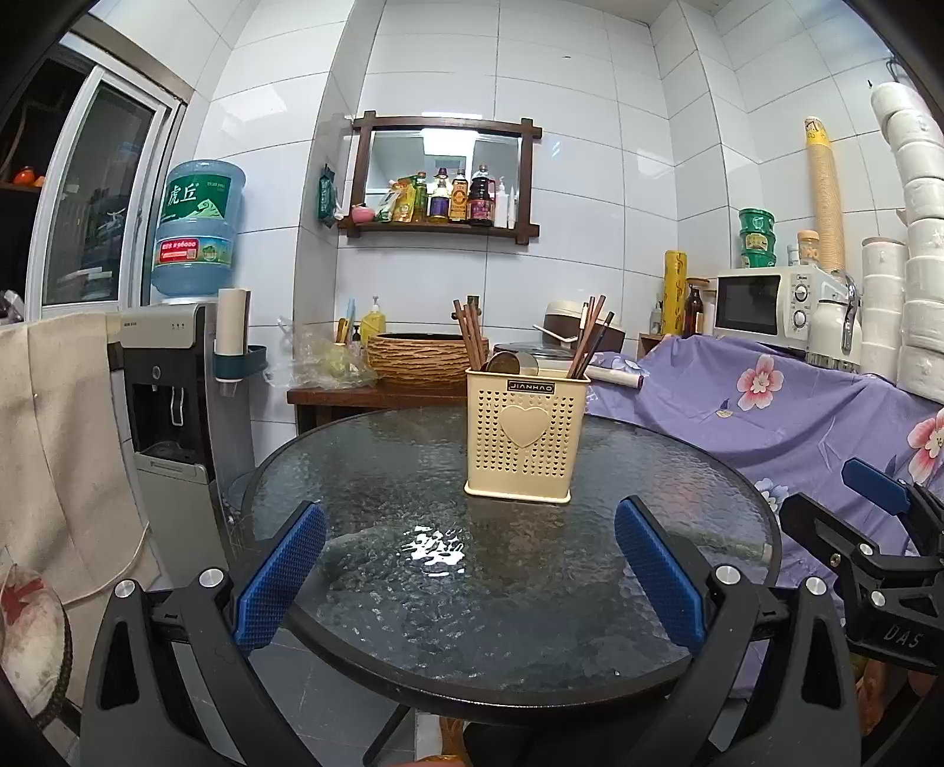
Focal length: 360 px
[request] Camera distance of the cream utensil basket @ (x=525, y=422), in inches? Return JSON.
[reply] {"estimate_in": 16}
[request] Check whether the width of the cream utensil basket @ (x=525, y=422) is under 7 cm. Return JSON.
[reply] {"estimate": false}
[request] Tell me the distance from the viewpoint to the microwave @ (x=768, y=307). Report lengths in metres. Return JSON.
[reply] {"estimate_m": 0.80}
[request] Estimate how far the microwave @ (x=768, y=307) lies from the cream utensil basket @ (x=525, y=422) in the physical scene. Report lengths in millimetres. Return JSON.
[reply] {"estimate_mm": 977}
